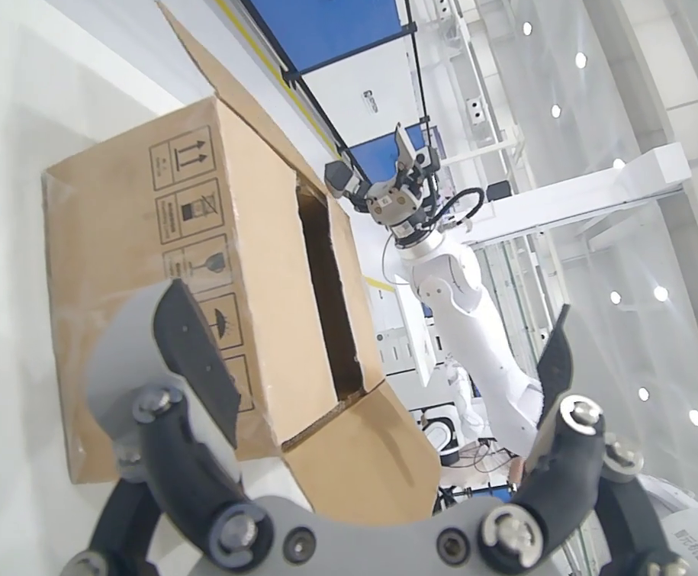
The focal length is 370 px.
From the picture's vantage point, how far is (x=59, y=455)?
25.1 cm

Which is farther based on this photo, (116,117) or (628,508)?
(116,117)

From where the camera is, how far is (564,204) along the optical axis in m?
4.55

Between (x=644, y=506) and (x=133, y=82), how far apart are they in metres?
0.53

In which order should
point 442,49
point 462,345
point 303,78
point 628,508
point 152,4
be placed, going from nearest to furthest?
point 628,508
point 462,345
point 152,4
point 303,78
point 442,49

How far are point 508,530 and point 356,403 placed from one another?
296mm

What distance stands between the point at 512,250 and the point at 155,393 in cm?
717.9

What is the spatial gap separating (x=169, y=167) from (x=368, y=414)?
0.869ft

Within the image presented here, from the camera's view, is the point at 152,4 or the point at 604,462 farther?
the point at 152,4

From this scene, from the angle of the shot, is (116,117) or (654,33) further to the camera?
(654,33)

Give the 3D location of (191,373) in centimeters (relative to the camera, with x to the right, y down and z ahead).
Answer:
(-3.8, 2.1, 9.1)

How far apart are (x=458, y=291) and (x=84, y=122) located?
0.47 meters

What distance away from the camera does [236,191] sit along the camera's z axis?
24.1cm

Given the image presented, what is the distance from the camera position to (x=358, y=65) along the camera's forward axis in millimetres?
2983

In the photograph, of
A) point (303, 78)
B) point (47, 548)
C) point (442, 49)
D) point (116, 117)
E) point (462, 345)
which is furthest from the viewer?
point (442, 49)

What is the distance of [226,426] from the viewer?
93 mm

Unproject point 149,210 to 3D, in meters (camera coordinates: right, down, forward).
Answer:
(-0.135, -0.052, 0.253)

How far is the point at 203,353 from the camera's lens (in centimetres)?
10.3

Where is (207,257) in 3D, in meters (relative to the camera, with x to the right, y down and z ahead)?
(-0.089, -0.019, 0.236)

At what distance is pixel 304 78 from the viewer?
3088mm

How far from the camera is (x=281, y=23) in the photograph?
253.3 centimetres

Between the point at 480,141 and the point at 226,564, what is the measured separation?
6.71 metres

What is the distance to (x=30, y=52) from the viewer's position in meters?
0.30
